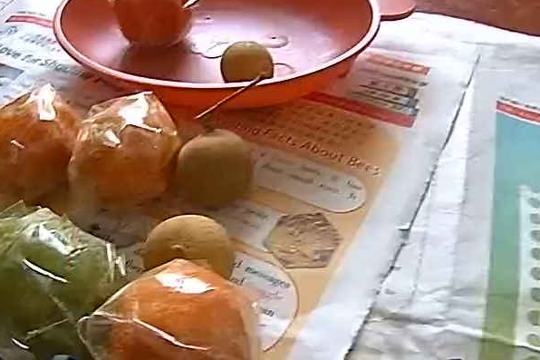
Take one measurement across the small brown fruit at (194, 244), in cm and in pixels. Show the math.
True size ≈ 2.5 cm
Opposite edges: (146, 239), (233, 249)
Size in the image = √((233 − 146)² + (249 − 239)²) = 88 px
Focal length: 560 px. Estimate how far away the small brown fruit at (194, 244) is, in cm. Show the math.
Depth = focal length × true size ÷ size in the image = 560 × 2.5 ÷ 88 = 15.9 cm
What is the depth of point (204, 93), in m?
0.195
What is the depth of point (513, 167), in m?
0.200
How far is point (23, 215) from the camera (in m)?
0.145
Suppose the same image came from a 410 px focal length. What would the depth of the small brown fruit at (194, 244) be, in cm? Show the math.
Depth = focal length × true size ÷ size in the image = 410 × 2.5 ÷ 88 = 11.6 cm
